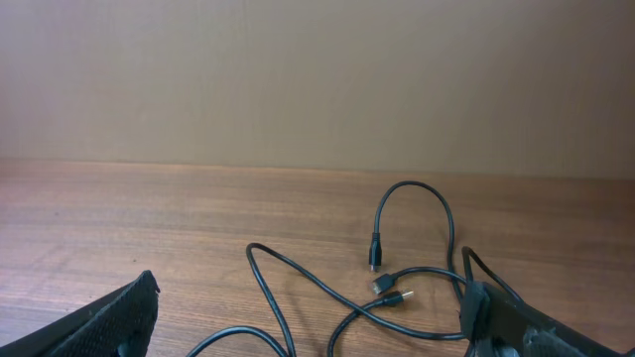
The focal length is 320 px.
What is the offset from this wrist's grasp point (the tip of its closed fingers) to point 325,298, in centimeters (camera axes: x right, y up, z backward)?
(1.2, -9.2, -24.2)

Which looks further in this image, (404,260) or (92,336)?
(404,260)

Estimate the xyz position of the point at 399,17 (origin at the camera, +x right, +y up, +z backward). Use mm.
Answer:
(135, 255, -510)

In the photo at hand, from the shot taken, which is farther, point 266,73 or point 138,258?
point 266,73

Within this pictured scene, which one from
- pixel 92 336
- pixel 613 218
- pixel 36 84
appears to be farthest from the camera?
pixel 36 84

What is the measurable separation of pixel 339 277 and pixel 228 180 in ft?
1.05

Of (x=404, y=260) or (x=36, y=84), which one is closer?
(x=404, y=260)

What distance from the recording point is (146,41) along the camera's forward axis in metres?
0.58

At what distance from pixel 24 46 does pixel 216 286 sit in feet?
2.11

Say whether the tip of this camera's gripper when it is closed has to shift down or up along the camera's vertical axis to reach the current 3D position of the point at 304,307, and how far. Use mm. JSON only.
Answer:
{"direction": "down", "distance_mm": 98}

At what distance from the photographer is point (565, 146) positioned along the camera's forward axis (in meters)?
0.56

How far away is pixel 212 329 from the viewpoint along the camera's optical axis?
0.996 feet

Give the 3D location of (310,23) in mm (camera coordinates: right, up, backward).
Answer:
(-7, 256, -532)

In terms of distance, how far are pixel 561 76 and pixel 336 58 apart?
0.36 meters

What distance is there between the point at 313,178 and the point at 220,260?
10.13 inches

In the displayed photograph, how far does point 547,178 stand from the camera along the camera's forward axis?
1.912 feet

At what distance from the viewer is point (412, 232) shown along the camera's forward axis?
44.1cm

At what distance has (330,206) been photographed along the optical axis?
507 mm

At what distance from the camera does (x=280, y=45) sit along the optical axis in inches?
21.79

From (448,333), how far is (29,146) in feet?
2.97

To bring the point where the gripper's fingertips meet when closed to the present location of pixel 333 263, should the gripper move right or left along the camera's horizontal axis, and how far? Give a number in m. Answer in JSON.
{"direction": "right", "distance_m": 0.024}

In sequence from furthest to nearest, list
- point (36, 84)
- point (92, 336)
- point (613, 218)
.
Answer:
point (36, 84)
point (613, 218)
point (92, 336)

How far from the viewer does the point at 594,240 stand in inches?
16.33

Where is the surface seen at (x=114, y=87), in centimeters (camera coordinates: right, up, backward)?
(-39.5, 17.8, -63.1)

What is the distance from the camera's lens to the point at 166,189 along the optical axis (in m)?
0.57

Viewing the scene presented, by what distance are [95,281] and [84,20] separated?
0.49 m

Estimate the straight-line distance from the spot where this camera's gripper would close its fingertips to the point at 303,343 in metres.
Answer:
0.23
